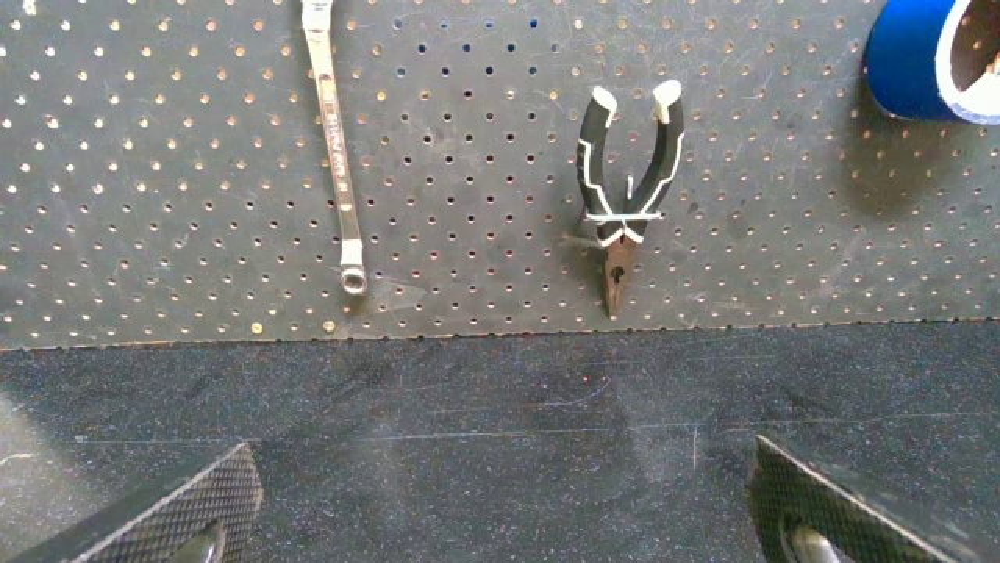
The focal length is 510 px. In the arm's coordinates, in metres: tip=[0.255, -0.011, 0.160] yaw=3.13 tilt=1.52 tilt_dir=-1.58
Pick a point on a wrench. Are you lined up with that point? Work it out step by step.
Wrench: pixel (333, 141)
Spot straight below the gripper: below the image
Offset right in the image: about -0.107 m
Offset up in the image: about 0.226 m
Image right, in the arm's axes = (cos(yaw), sin(yaw)) = (cos(3.13), sin(3.13)) = (-1.000, 0.012)
Image up, in the arm's axes = (-sin(yaw), cos(yaw)) = (-0.012, -1.000)
Move = offset right * image right + offset up * image up = -0.107 * (-1.000, 0.012) + 0.226 * (-0.012, -1.000) = (0.104, -0.227) m
New position = tip + move = (0.255, -0.011) + (0.104, -0.227) = (0.359, -0.238) m
Length of the move = sqrt(0.104^2 + (-0.227)^2) = 0.250 m
Lined up (within 0.02 m)? 0.250 >= 0.02, so no
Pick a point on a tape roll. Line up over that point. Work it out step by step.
Tape roll: pixel (938, 57)
Spot straight below the gripper: below the image
Offset right in the image: about 0.216 m
Offset up in the image: about 0.232 m
Image right, in the arm's axes = (cos(yaw), sin(yaw)) = (cos(3.13), sin(3.13)) = (-1.000, 0.012)
Image up, in the arm's axes = (-sin(yaw), cos(yaw)) = (-0.012, -1.000)
Move = offset right * image right + offset up * image up = 0.216 * (-1.000, 0.012) + 0.232 * (-0.012, -1.000) = (-0.219, -0.229) m
New position = tip + move = (0.255, -0.011) + (-0.219, -0.229) = (0.036, -0.240) m
Length of the move = sqrt((-0.219)^2 + (-0.229)^2) = 0.317 m
Lined up before moving (within 0.02 m)? 0.317 >= 0.02, so no
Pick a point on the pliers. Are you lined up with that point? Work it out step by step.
Pliers: pixel (594, 168)
Spot straight below the gripper: below the image
Offset right in the image: about 0.045 m
Offset up in the image: about 0.217 m
Image right, in the arm's axes = (cos(yaw), sin(yaw)) = (cos(3.13), sin(3.13)) = (-1.000, 0.012)
Image up, in the arm's axes = (-sin(yaw), cos(yaw)) = (-0.012, -1.000)
Move = offset right * image right + offset up * image up = 0.045 * (-1.000, 0.012) + 0.217 * (-0.012, -1.000) = (-0.048, -0.216) m
New position = tip + move = (0.255, -0.011) + (-0.048, -0.216) = (0.207, -0.227) m
Length of the move = sqrt((-0.048)^2 + (-0.216)^2) = 0.221 m
Lined up (within 0.02 m)? 0.221 >= 0.02, so no
